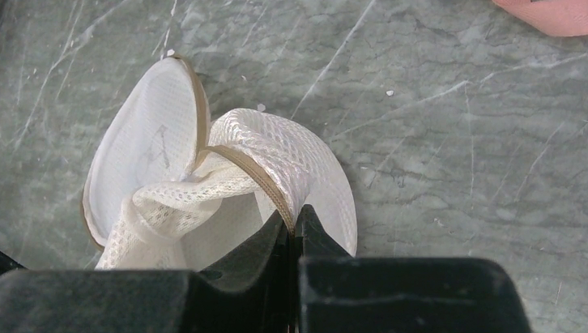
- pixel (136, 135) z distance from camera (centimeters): 30
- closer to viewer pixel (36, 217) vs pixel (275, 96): pixel (275, 96)
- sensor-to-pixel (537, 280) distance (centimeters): 18
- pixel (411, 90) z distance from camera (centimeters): 22
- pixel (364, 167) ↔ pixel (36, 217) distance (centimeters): 37
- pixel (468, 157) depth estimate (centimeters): 20
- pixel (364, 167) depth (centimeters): 23
